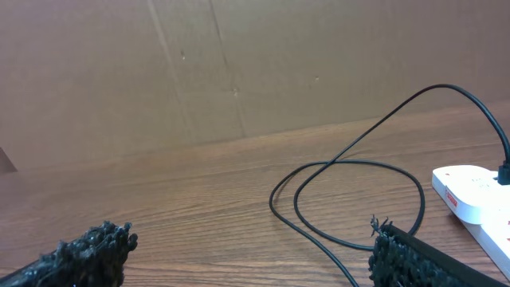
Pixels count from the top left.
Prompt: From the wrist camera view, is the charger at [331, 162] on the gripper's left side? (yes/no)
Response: no

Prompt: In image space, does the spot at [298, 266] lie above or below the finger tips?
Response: below

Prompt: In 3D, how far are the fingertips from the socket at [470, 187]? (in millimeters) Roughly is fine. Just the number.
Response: 283

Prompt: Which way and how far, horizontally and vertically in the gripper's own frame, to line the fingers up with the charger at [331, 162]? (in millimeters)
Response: right 137, then down 153

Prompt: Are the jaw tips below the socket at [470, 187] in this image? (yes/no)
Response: yes

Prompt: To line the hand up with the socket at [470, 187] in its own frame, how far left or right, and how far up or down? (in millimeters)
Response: right 225, then down 82

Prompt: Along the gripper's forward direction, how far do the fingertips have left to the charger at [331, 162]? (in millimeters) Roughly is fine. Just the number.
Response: 334

